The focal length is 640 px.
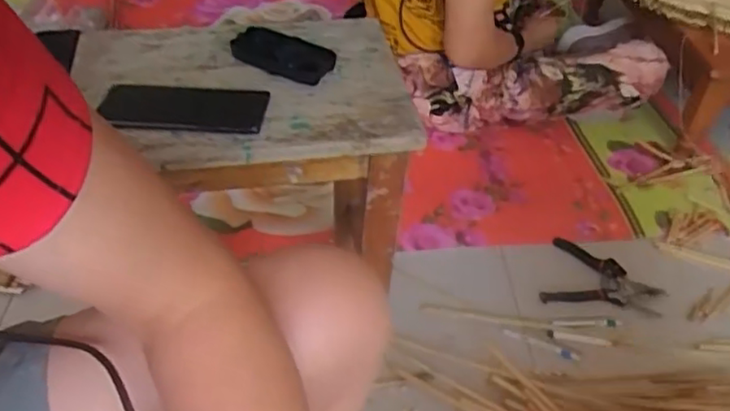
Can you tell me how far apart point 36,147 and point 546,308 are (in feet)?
3.014

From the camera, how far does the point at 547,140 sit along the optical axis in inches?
52.93

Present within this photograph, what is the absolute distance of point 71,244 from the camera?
0.282 m

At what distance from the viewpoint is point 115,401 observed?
43.7cm

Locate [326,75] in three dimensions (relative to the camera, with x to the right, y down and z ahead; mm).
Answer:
(-42, -141, 698)

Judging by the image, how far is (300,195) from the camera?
119.2 centimetres

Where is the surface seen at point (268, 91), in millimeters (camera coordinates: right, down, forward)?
(-100, -119, 669)

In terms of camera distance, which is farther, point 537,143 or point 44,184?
point 537,143

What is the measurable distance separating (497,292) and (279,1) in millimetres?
1021

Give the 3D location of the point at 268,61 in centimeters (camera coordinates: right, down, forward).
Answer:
(-10.1, -15.1, 67.2)

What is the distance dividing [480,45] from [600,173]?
35.3 centimetres

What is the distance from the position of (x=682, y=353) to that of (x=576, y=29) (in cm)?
92.2

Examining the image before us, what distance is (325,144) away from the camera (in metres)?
0.608

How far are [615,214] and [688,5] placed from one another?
0.470m

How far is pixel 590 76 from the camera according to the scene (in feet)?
4.032

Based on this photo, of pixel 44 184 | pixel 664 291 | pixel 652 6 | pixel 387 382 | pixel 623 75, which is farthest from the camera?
pixel 652 6

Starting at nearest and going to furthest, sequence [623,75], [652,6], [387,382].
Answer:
[387,382] < [623,75] < [652,6]

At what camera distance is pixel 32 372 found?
0.432 metres

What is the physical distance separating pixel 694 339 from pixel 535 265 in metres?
0.268

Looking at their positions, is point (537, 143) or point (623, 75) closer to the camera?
point (623, 75)

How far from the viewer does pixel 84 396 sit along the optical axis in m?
0.434

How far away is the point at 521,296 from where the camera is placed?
1060 mm

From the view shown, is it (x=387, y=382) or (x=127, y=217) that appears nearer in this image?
(x=127, y=217)
